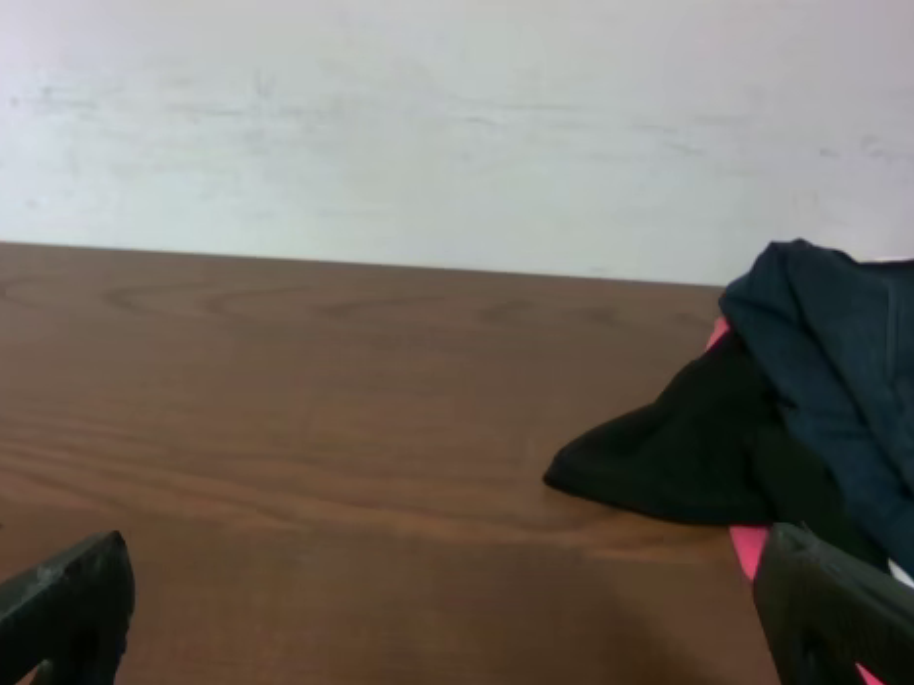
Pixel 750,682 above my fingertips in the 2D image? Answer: No.
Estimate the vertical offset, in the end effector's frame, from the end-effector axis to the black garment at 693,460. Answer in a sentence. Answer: Move the gripper 5.2 inches down.
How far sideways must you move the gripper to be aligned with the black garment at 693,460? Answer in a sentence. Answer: I'd say 5.6 inches right.
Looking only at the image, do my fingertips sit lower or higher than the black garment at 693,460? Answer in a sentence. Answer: The fingertips are lower in the image.
